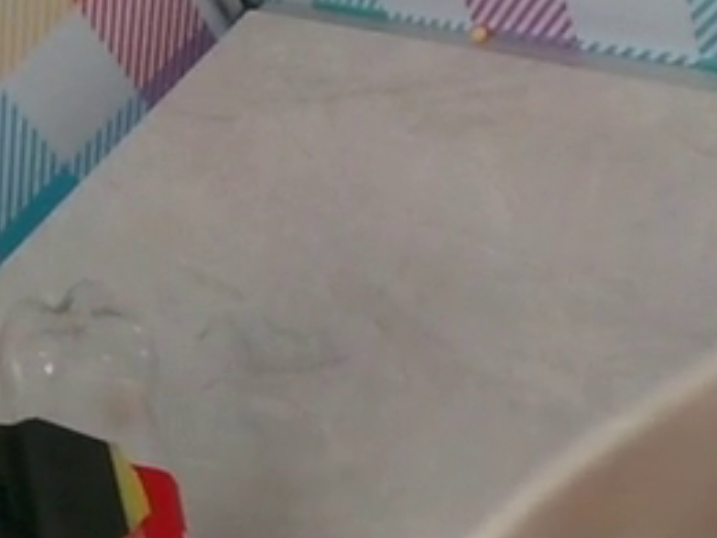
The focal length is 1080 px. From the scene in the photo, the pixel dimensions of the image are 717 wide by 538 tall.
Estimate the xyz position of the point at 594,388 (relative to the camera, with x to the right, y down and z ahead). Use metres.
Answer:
(0.111, 0.056, 0.504)

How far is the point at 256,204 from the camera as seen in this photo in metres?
0.71

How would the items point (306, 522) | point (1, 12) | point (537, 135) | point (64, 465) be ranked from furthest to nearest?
point (1, 12)
point (537, 135)
point (306, 522)
point (64, 465)

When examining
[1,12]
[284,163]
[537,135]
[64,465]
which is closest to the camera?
[64,465]

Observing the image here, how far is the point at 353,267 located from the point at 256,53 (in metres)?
0.27

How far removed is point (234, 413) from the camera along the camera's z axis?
0.59 meters

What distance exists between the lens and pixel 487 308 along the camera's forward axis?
1.848 feet

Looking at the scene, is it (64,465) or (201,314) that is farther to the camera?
(201,314)

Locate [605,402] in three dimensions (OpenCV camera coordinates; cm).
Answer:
(11.4, 6.2, 49.5)

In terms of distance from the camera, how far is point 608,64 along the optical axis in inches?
26.07

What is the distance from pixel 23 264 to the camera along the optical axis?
772 millimetres

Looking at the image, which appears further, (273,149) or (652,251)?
(273,149)

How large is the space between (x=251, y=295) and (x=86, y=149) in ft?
0.97

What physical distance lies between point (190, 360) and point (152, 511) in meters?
0.21

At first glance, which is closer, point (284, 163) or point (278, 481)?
point (278, 481)

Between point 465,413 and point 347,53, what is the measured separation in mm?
342

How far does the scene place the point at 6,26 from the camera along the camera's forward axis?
2.634 ft

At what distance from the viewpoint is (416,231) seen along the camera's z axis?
62.4 centimetres

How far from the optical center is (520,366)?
1.738 feet

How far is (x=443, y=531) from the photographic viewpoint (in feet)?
1.60

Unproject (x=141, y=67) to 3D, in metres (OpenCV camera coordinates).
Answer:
(-0.177, -0.164, 0.891)

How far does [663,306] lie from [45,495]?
29.9 centimetres

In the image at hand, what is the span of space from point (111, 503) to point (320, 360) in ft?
0.68
